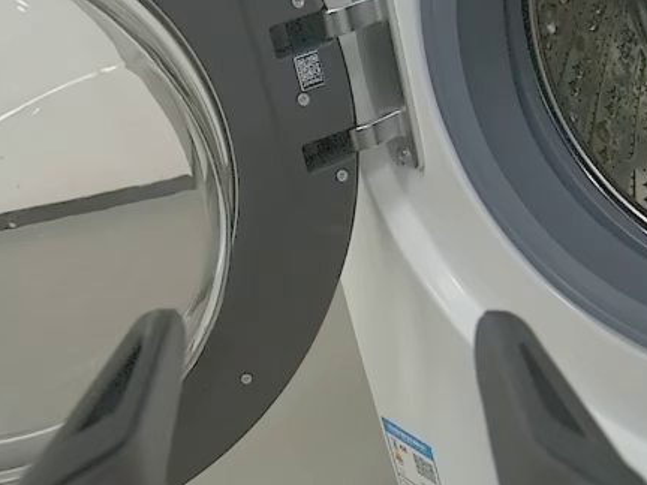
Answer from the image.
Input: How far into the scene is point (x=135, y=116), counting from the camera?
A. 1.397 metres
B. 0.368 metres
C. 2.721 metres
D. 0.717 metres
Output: B
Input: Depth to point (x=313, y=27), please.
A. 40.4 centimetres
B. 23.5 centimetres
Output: A
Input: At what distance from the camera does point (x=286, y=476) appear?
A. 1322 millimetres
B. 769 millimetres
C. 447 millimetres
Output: B
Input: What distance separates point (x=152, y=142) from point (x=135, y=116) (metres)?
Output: 0.016 metres
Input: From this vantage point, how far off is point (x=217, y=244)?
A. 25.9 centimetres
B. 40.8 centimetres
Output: B
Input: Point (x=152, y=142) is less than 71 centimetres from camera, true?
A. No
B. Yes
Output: B
